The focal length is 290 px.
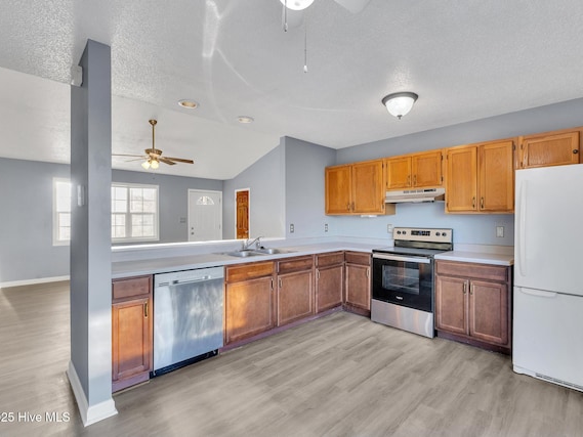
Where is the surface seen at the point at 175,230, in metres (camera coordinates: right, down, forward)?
(-3.11, 0.33, 8.12)

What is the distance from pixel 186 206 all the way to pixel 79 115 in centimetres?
609

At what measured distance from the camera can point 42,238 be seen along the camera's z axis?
6.10 m

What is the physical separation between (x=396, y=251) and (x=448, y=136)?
159cm

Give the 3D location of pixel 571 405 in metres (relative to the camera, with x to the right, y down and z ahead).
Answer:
(1.98, 1.33, 2.00)

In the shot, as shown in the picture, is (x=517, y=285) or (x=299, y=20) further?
(x=517, y=285)

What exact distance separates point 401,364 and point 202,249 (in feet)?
7.73

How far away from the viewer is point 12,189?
19.0 ft

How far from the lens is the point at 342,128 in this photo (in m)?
3.78

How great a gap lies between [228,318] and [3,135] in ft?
16.1

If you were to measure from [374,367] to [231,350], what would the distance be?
139 centimetres

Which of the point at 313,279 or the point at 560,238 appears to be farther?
the point at 313,279

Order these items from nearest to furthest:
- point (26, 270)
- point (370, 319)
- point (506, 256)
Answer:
point (506, 256), point (370, 319), point (26, 270)

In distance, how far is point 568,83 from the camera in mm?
2408

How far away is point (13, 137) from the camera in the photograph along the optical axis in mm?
4926

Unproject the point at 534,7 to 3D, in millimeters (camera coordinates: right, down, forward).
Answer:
(1330, -1154, 1553)

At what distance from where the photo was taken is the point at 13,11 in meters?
1.69

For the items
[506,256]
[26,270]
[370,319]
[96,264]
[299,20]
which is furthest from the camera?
[26,270]

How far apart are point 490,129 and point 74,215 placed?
4.21 metres

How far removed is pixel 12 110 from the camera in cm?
405

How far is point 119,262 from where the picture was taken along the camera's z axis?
281 cm

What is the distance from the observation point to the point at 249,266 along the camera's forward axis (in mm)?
3072

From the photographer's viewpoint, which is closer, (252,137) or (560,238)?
(560,238)
